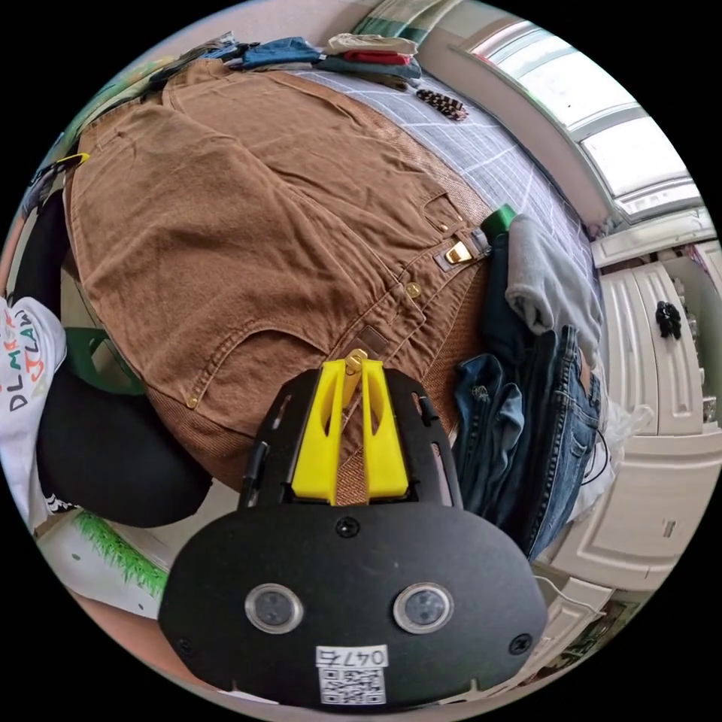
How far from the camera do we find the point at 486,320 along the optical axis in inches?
14.90

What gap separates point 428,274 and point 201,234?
0.36 m

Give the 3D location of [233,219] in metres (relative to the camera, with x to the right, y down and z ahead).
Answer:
(-0.173, -0.194, 0.208)

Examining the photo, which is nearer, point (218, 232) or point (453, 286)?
point (218, 232)

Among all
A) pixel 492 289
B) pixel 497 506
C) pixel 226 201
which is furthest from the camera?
pixel 492 289

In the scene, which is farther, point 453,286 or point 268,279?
point 453,286

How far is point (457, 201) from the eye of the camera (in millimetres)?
441

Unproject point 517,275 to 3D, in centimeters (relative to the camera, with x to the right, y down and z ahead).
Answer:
(28.9, -17.0, 31.5)

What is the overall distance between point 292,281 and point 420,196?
37.2cm

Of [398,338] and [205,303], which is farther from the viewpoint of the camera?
[398,338]

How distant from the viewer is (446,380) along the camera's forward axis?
1.230 feet

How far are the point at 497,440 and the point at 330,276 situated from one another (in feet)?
1.26

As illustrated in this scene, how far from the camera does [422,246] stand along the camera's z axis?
1.148 ft

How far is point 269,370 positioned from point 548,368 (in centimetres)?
47.7

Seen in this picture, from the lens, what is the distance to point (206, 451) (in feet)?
0.68

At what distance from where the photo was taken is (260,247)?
9.20 inches

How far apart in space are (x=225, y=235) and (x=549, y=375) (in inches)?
22.77

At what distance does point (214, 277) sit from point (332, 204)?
22.7 cm

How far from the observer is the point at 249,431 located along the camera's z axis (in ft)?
0.77

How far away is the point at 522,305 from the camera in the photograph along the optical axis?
1.087 ft

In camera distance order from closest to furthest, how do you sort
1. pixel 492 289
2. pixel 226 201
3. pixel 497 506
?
1. pixel 226 201
2. pixel 497 506
3. pixel 492 289

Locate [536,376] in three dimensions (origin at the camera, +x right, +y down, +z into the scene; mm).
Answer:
(338, 20, 331)

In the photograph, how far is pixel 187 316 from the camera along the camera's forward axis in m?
0.21
